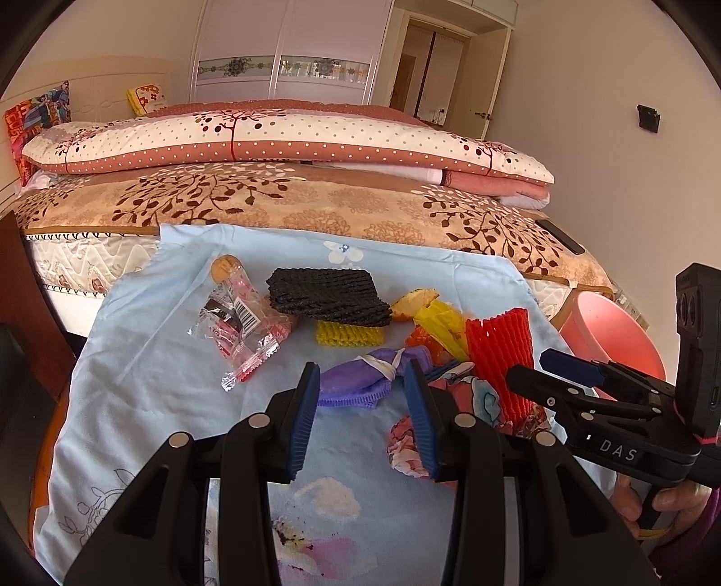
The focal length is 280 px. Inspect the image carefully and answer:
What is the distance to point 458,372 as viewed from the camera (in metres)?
0.17

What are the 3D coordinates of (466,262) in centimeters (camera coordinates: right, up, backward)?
(14.9, 5.0, -37.4)

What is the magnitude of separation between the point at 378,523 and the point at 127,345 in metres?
0.23

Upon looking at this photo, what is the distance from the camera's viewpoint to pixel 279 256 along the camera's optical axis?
0.31 m

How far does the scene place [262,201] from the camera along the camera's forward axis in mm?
408

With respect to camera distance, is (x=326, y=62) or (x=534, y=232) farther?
(x=326, y=62)

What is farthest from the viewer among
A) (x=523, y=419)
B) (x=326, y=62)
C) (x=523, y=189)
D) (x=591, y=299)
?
(x=326, y=62)

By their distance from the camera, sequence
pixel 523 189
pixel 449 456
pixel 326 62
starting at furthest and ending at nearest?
pixel 326 62, pixel 523 189, pixel 449 456

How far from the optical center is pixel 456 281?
344 millimetres

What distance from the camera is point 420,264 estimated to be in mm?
347

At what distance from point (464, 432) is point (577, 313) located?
34.0 centimetres

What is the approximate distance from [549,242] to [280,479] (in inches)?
26.85

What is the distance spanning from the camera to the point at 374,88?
196.8 centimetres

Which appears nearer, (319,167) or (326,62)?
(319,167)

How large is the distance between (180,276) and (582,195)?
1.90m

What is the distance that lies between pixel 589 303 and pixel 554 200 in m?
1.57

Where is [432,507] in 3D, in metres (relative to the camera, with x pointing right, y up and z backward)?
(0.045, -0.134, -0.135)

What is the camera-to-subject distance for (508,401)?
16.7cm

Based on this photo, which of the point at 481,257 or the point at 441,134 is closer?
the point at 481,257

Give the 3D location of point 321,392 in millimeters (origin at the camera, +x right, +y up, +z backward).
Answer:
(-26, -62, -171)

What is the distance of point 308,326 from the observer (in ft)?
0.79

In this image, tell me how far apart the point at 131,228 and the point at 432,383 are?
495 mm

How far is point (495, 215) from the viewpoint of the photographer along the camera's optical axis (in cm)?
54.2
